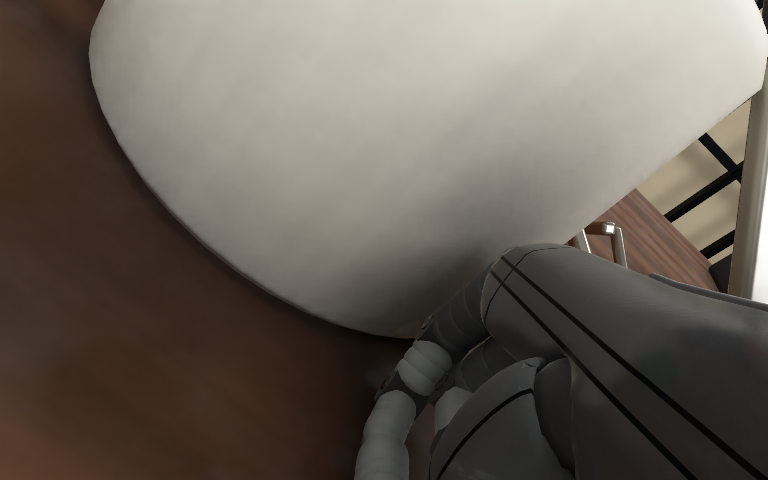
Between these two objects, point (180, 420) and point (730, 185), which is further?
point (730, 185)

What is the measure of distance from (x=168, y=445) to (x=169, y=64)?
0.292 ft

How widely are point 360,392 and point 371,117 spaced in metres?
0.081

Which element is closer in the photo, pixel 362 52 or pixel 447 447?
pixel 447 447

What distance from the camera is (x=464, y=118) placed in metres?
0.111

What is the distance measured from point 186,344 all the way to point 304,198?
0.148 ft

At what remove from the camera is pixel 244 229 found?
0.133 meters

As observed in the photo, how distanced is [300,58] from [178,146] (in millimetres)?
43

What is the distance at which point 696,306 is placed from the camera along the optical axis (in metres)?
0.066

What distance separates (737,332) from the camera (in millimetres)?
57

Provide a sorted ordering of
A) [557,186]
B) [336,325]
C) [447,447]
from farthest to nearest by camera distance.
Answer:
1. [336,325]
2. [557,186]
3. [447,447]

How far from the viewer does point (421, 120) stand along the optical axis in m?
0.111

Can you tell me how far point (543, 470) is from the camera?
6.9 centimetres

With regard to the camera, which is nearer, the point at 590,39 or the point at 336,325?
the point at 590,39

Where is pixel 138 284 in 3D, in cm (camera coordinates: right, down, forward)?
(-6.0, 1.1, 12.3)

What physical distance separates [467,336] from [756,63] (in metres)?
0.093

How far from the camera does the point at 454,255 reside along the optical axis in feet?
0.457

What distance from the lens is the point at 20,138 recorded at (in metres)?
0.127

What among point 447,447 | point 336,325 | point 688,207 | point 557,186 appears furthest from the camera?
point 688,207

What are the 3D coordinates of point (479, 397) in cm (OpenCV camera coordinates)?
(1.5, 2.5, 8.0)

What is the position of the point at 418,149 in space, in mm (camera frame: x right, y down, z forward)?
(8, -21, 115)

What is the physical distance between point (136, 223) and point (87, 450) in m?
0.060

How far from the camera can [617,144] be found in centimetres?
12.2
